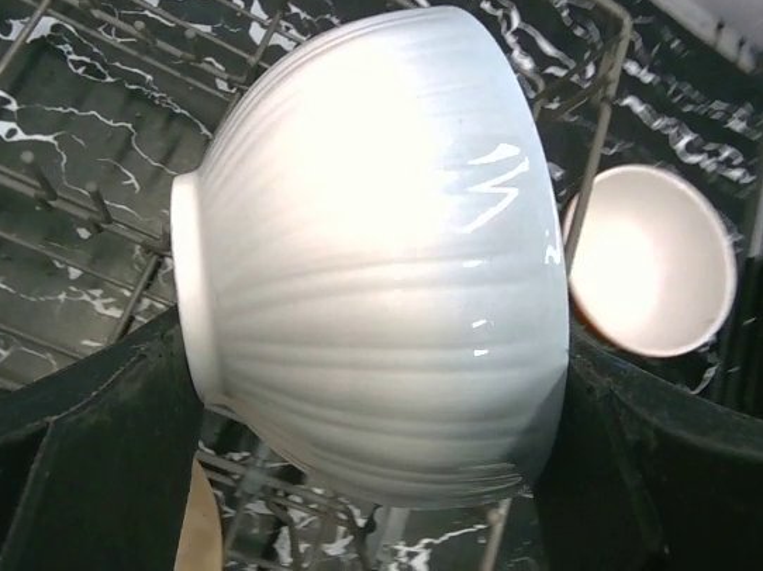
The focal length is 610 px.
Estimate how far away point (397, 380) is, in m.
0.100
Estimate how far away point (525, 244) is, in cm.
9.8
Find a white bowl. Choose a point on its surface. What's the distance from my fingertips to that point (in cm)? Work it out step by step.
Where the fingertips would meet: at (362, 311), depth ≈ 14.9 cm
White bowl: at (372, 293), depth ≈ 9.9 cm
Ahead = object depth − fingertip depth = 9.9 − 14.9 = -5.0 cm
Right of the fingertips ≈ 0.2 cm
Down from the fingertips ≈ -0.9 cm
Total distance = √(ahead² + right² + down²) = √((-5.0)² + 0.2² + (-0.9)²) = 5.1 cm
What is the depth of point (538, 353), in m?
0.099
